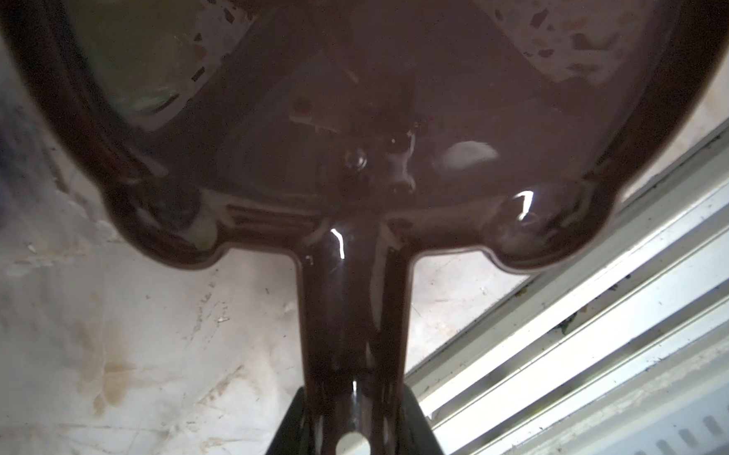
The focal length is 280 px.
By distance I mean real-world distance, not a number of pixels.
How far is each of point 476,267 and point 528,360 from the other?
56 mm

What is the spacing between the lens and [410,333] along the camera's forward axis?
124mm

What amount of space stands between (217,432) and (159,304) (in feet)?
0.254

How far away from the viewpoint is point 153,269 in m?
0.112

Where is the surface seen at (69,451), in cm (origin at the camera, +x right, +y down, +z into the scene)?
(-17.3, 12.2, 14.6)

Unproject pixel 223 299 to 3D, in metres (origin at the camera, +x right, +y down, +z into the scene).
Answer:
(-0.062, 0.030, 0.117)

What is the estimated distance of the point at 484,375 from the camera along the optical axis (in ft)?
0.434

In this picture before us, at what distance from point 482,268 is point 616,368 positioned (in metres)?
0.084

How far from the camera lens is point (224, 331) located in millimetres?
122

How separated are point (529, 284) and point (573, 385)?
5.9 centimetres

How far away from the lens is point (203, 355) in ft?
0.413

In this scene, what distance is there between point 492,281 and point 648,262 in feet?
0.203

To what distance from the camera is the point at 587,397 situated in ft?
0.446

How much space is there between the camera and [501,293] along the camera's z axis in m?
0.119

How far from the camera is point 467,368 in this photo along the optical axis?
5.16 inches

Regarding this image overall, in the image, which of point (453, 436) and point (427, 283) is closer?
point (427, 283)

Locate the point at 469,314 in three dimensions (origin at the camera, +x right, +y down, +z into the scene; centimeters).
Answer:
(4.5, 3.5, 12.2)

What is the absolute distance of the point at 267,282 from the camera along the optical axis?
115 millimetres

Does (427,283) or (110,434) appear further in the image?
(110,434)

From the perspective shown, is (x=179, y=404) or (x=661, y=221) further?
(x=179, y=404)

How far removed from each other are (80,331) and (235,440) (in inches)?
3.63
